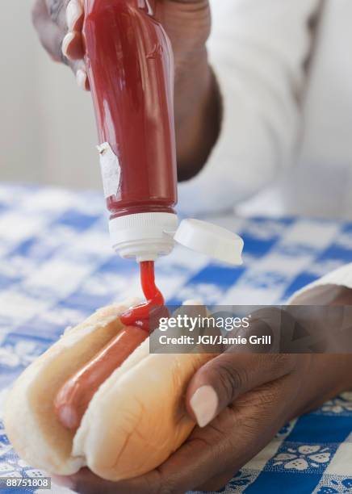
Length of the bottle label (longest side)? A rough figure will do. 3 cm.
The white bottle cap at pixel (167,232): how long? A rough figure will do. 7 cm or so.
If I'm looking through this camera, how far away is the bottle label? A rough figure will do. Its depth is about 61 cm.
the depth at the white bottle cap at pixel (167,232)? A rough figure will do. Roughly 60 cm.
